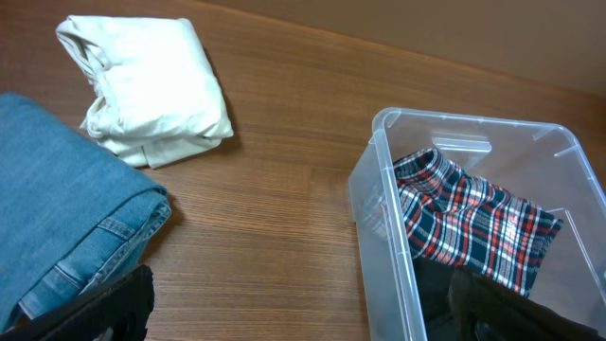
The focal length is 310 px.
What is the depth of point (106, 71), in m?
0.360
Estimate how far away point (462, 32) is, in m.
0.541
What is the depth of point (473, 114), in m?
0.555
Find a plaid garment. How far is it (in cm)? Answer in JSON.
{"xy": [476, 227], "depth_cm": 37.7}
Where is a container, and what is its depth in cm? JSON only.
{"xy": [525, 154], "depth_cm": 42.0}
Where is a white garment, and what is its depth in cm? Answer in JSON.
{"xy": [156, 118], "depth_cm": 33.4}
